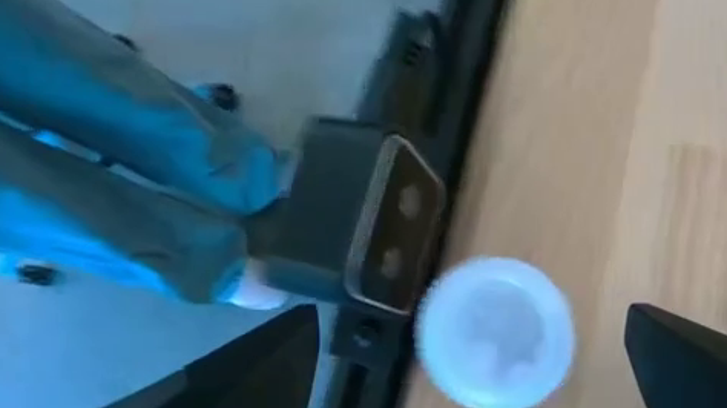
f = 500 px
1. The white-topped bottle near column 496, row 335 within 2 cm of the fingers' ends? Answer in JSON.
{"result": true}
